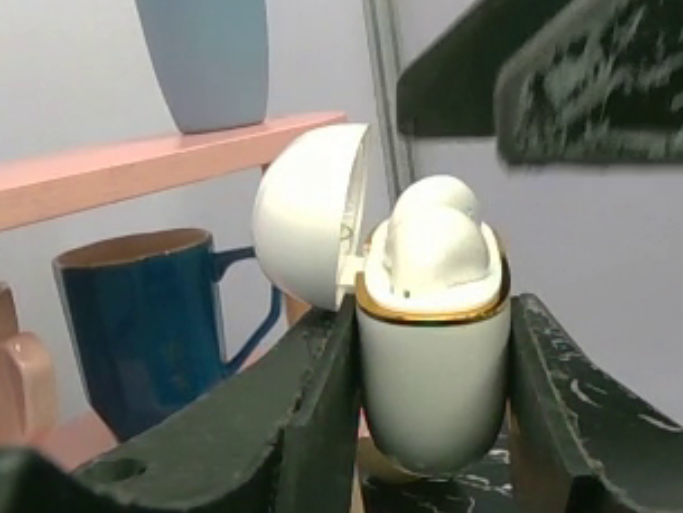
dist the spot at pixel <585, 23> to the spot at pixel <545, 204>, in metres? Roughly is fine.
About 0.86 m.
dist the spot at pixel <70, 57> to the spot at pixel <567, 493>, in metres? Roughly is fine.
About 0.76 m.
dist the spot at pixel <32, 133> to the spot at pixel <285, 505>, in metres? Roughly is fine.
About 0.73 m.
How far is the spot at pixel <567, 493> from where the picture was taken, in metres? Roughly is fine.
Looks like 0.07 m.
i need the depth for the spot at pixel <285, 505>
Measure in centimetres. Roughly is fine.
I'd estimate 7 cm.
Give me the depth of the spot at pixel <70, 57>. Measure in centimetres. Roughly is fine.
I'd estimate 77 cm.
